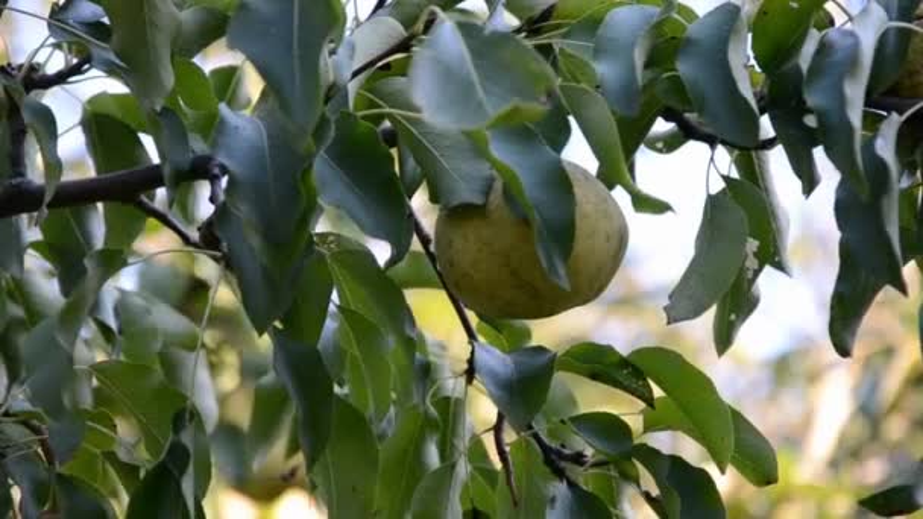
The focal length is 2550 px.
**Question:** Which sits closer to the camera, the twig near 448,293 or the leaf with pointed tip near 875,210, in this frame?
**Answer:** The leaf with pointed tip

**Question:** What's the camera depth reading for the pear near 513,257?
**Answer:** 92.2 cm

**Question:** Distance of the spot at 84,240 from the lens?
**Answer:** 108.1 cm

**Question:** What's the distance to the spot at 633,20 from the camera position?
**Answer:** 90.4 cm

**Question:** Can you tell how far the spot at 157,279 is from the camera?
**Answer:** 139.4 cm

